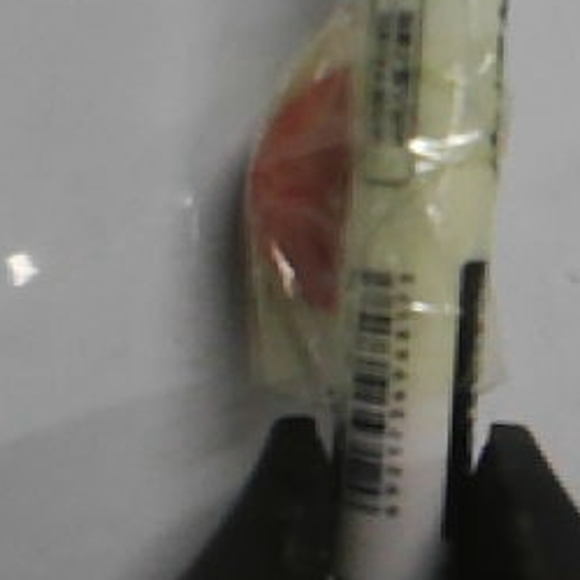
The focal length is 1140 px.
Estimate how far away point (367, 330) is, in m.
0.10
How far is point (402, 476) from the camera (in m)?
0.10
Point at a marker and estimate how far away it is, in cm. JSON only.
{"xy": [416, 251], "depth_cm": 10.0}
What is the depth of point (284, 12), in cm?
13.8
